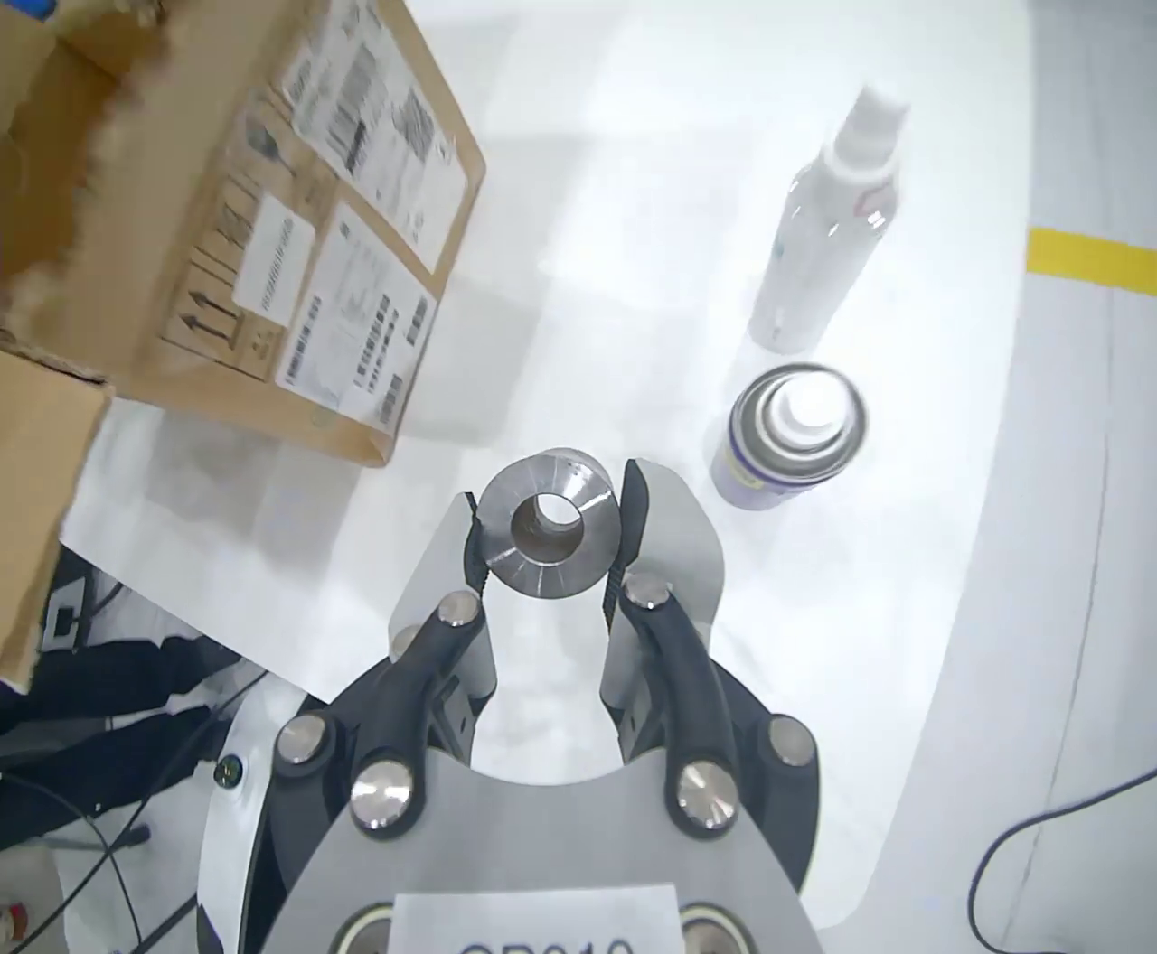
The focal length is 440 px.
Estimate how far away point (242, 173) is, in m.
0.162
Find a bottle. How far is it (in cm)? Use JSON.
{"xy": [825, 243], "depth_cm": 15.4}
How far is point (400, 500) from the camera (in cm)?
30.5
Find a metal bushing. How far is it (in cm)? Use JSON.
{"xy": [578, 494], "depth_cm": 11.2}
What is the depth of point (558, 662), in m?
0.263
